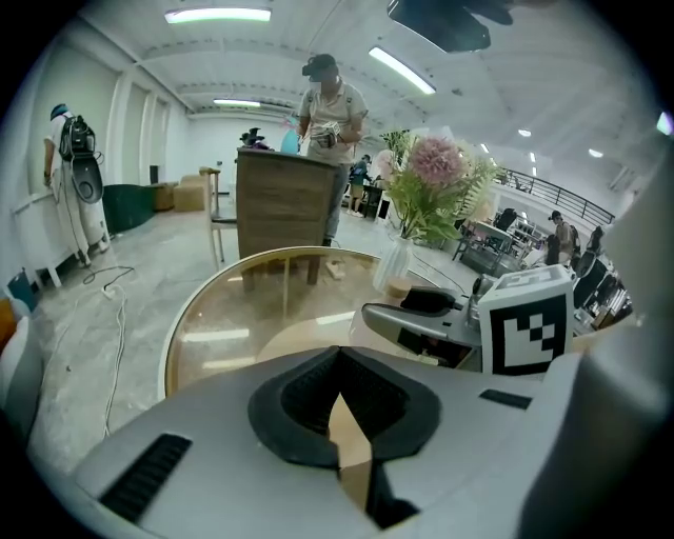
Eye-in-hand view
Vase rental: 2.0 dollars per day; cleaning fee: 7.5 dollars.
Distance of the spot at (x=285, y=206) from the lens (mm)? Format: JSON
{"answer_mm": 724}
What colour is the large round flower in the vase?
The large round flower is pink.
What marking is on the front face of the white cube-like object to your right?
It has a black square with a blocky white pattern inside, like a fiducial marker.
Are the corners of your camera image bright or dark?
Dark, with heavy vignetting.
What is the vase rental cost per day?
2.0 dollars per day
